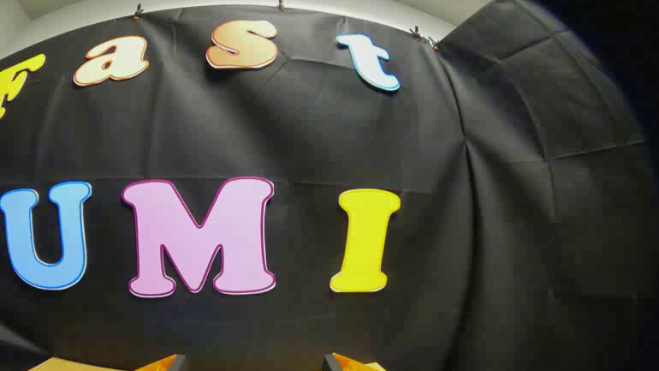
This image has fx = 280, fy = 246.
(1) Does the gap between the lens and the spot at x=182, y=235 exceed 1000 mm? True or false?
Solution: false
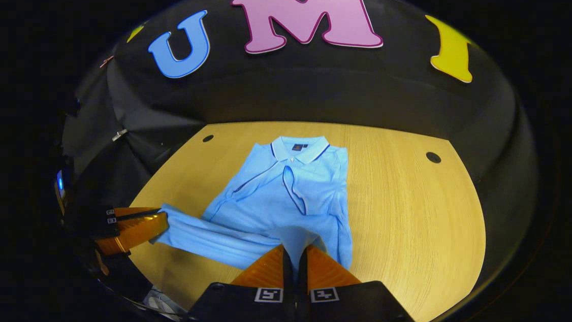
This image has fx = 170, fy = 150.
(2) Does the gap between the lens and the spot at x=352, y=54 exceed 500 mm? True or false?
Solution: false
